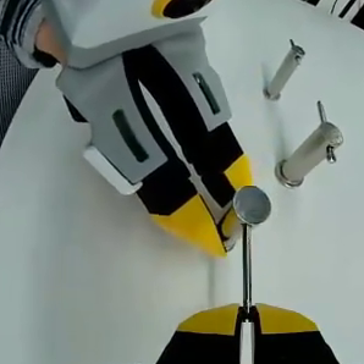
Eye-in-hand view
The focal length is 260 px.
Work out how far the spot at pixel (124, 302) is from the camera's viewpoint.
approx. 148 mm

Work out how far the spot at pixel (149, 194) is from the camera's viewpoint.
approx. 123 mm

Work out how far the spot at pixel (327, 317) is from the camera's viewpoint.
approx. 154 mm

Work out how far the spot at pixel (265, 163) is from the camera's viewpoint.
approx. 206 mm

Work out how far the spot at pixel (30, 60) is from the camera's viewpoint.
approx. 120 mm

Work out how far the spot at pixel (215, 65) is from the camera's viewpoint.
approx. 251 mm

